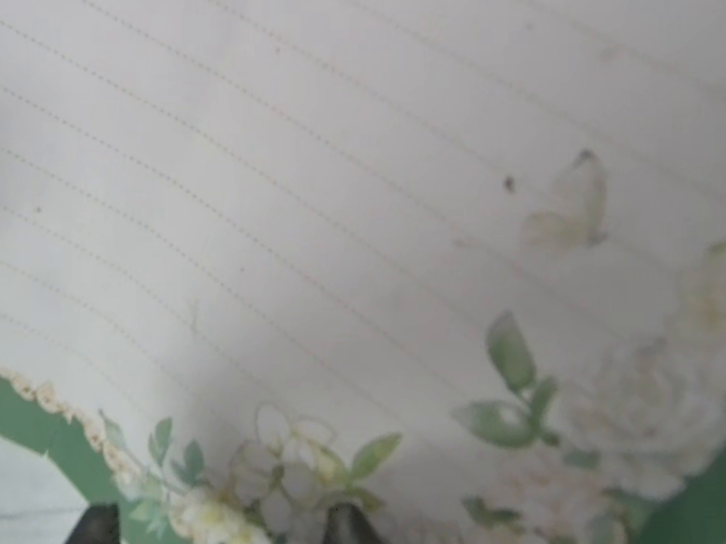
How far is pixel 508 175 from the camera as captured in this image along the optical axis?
0.089 m

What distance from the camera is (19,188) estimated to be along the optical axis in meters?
0.101

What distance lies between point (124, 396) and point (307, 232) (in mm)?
45

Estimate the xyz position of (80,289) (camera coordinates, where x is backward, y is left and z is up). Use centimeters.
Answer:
(-10.5, 5.1, -0.3)

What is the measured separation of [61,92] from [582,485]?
94 mm

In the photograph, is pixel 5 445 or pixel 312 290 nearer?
pixel 312 290

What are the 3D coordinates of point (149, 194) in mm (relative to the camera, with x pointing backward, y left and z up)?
(-98, 35, 12)

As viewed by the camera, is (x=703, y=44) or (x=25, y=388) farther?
(x=25, y=388)

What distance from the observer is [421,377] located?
0.319ft

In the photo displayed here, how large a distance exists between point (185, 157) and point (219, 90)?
11 millimetres

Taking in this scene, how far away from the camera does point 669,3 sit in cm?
8.1

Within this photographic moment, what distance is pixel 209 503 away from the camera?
4.30 inches

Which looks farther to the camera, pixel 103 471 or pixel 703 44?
pixel 103 471

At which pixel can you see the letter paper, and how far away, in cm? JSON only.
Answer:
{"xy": [217, 43], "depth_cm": 9.1}

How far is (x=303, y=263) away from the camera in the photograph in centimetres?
9.7

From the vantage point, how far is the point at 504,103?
3.42 inches

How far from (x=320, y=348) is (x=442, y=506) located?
27 millimetres

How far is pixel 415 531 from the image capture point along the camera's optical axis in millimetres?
102
